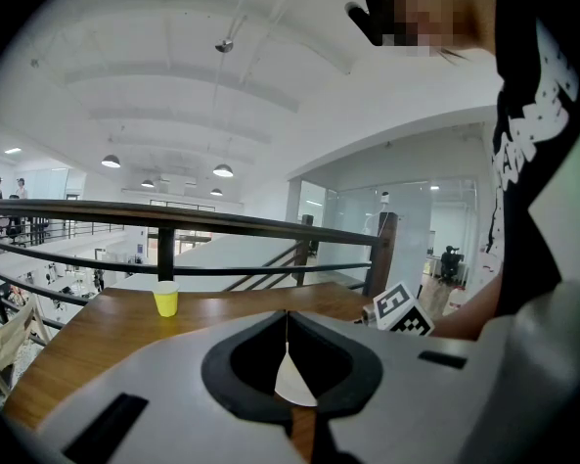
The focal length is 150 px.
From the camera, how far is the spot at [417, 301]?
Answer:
Around 147 millimetres.
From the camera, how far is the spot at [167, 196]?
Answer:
Around 4619 millimetres.
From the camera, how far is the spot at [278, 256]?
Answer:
Around 2370 millimetres.
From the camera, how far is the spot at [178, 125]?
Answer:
Around 2855 millimetres.
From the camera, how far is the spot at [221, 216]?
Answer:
Around 532 millimetres.
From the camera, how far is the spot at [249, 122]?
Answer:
Around 3175 millimetres.
